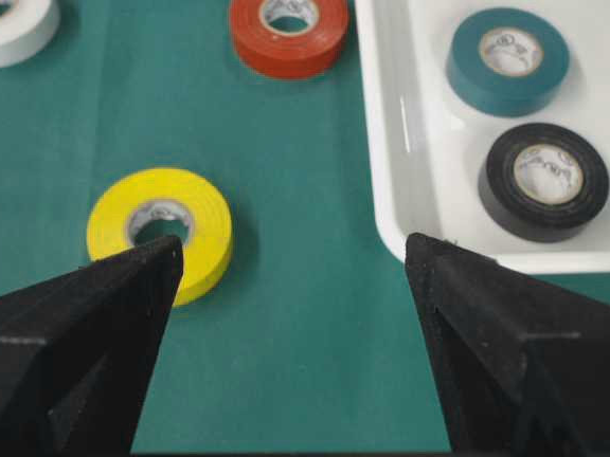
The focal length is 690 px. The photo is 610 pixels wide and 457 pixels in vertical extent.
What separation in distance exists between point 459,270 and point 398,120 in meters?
0.29

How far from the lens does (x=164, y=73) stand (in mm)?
414

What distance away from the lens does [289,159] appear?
38.9cm

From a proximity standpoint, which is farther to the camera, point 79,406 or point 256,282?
point 256,282

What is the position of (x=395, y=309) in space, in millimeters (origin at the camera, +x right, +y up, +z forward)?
(46, -41, 350)

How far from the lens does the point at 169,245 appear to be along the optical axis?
0.14m

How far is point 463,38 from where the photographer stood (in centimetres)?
40.5

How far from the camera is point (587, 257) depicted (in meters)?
0.32

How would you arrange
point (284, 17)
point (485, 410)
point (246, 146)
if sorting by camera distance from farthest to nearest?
point (284, 17), point (246, 146), point (485, 410)

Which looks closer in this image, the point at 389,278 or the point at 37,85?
the point at 389,278

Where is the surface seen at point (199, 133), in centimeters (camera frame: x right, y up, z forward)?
(-6.1, 5.4, 39.6)

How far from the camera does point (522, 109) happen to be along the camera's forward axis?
1.305 ft

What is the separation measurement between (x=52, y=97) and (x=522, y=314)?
0.37 m

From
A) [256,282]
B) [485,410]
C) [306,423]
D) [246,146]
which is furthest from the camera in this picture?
[246,146]

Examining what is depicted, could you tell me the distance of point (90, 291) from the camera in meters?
0.11

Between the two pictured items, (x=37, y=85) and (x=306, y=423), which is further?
(x=37, y=85)

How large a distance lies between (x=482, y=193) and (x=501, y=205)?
0.02 meters

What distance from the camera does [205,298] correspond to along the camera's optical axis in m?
0.35

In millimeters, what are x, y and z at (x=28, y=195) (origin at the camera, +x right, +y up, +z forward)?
(-151, 18, 374)

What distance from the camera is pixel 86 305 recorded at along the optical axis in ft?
0.34

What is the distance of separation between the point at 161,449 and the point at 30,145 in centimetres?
18.8

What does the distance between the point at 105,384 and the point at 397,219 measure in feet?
0.75

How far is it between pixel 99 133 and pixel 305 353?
6.87 inches
